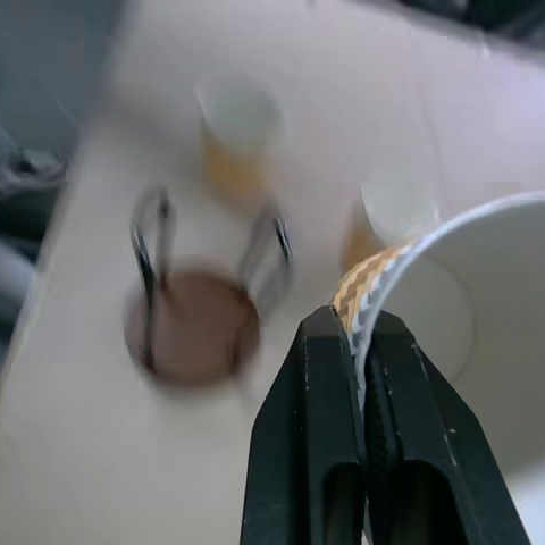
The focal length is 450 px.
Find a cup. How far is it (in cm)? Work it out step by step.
Position in the image: (240, 112)
Edges: (203, 145), (273, 138)
Apparent size = sqrt((273 - 203)^2 + (145 - 138)^2) = 70 px
Actual size ≈ 6.1 cm
Distance from the camera = focal length * actual size / apparent size = 450 * 6.1 / 70 = 39.2 cm
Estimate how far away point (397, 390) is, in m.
0.066
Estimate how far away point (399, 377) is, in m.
0.068
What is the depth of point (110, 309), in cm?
34.0
